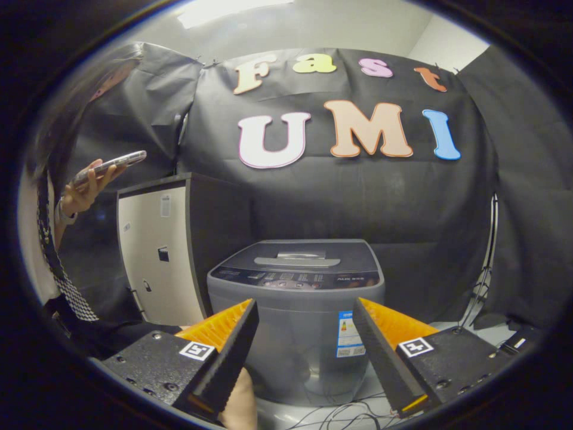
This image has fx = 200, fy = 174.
Prompt: Can you see whether the tall cabinet at [161, 257] or point [362, 233] is farther from the camera?
Response: point [362, 233]

Prompt: Could you estimate how far point [414, 103] is from the camera, in centimeters? Leave out the unit.
Response: 62.9

Prompt: Taking depth into account, what's the distance between the tall cabinet at [161, 257] and point [378, 189], in centimeters? Leave out the unit.
Response: 74.1

Prompt: How far does the camera sit from point [378, 189], in centimeters? Leave out the unit.
Response: 65.3

Prompt: What's the camera's distance to point [215, 330], in centimeters? Leave out the unit.
Response: 9.6

Prompt: Between point [156, 315] and point [215, 330], how far is it, in centimeters? Leave out the unit.
Response: 57.3

